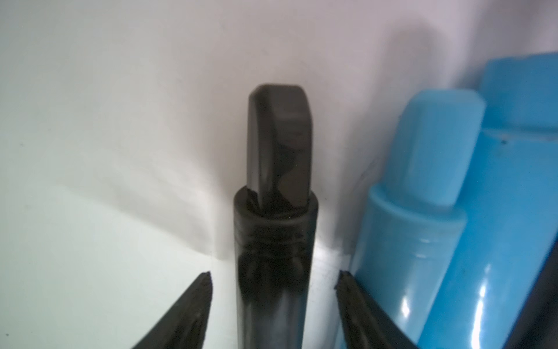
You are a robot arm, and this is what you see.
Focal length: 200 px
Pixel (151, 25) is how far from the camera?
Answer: Roughly 6.2 cm
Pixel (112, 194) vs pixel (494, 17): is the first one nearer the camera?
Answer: No
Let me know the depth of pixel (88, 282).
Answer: Roughly 10.8 cm
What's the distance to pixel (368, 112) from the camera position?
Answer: Roughly 7.5 cm
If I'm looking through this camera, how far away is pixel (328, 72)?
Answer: Roughly 6.8 cm
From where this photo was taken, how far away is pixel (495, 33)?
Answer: Roughly 6.3 cm
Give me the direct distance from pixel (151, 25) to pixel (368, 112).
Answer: Roughly 7.9 cm
